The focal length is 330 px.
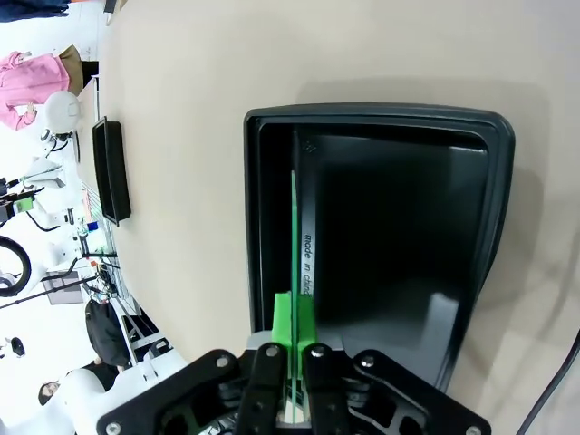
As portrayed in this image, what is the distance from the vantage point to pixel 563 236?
9.6 cm

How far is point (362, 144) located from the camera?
160mm

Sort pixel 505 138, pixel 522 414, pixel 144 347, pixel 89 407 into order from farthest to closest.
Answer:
1. pixel 144 347
2. pixel 89 407
3. pixel 522 414
4. pixel 505 138

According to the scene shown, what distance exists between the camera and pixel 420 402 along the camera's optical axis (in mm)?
78

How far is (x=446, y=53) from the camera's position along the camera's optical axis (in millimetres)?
115

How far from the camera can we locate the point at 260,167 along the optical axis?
0.599ft

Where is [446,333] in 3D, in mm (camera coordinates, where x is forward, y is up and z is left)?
(144, -54, -79)

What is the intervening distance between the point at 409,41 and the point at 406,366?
0.563ft

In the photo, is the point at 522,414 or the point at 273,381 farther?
the point at 522,414

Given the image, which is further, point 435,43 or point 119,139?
point 119,139

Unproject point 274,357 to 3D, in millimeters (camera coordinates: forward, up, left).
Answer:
(101, -43, 5)

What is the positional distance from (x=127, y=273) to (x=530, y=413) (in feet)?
2.438

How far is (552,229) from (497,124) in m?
0.053

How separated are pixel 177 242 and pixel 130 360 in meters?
1.762

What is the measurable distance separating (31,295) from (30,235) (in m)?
0.530

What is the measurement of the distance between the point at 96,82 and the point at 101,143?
0.973 metres

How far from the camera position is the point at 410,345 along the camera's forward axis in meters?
0.162

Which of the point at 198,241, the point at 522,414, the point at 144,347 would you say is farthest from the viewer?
the point at 144,347

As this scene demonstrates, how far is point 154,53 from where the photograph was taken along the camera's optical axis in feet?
1.079

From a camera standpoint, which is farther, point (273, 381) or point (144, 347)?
point (144, 347)

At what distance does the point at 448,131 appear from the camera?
0.108 metres

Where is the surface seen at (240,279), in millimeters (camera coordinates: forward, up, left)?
(282, -47, 43)

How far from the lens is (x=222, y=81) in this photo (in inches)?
9.36
